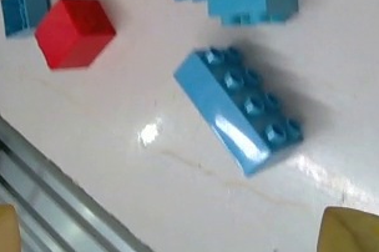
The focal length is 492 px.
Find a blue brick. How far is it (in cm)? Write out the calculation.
Pixel: (239, 110)
Edges: (199, 50), (275, 154)
Apparent size = sqrt((275 - 199)^2 + (154 - 50)^2) = 129 px
Real size ≈ 6.1 cm
Depth = focal length * real size / apparent size = 492 * 6.1 / 129 = 23.3 cm
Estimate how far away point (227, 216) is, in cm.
27.0
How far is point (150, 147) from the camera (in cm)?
30.7
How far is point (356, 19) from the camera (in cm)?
21.9
